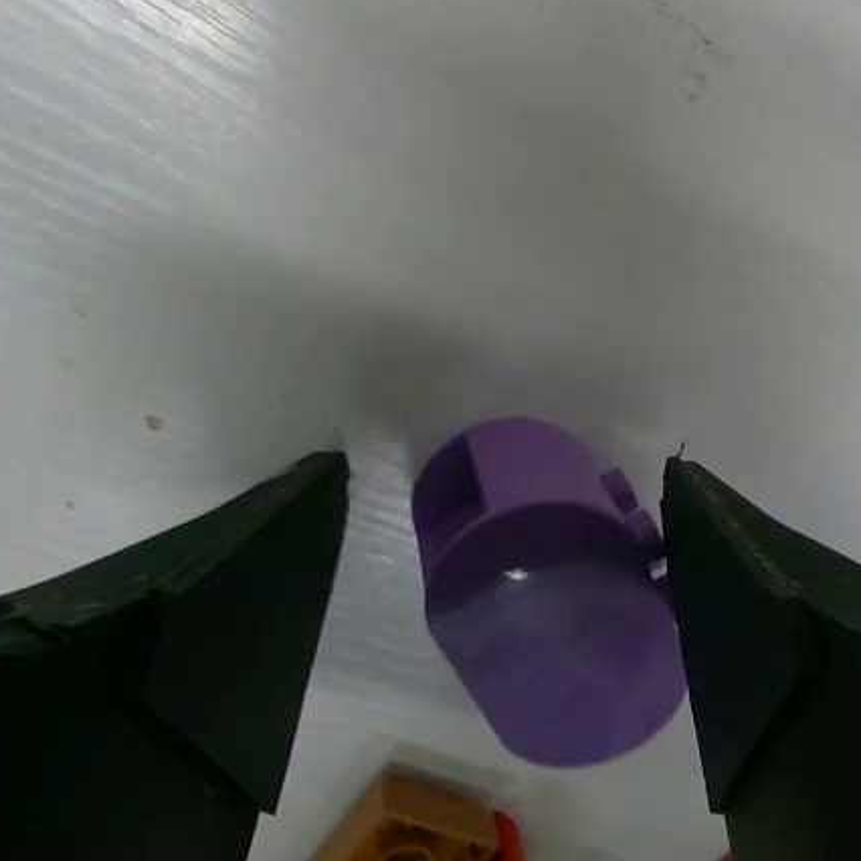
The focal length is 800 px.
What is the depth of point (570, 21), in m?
0.132
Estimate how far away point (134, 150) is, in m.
0.126
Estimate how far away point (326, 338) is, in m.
0.143
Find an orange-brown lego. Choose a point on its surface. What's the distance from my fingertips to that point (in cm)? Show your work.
Where the fingertips would meet: pixel (495, 474), depth ≈ 14.9 cm
Orange-brown lego: pixel (403, 821), depth ≈ 17.6 cm
Ahead = object depth − fingertip depth = 17.6 − 14.9 = 2.7 cm
Right of the fingertips ≈ -2.2 cm
Down from the fingertips ≈ 8.1 cm
Distance = √(ahead² + right² + down²) = √(2.7² + (-2.2)² + 8.1²) = 8.8 cm
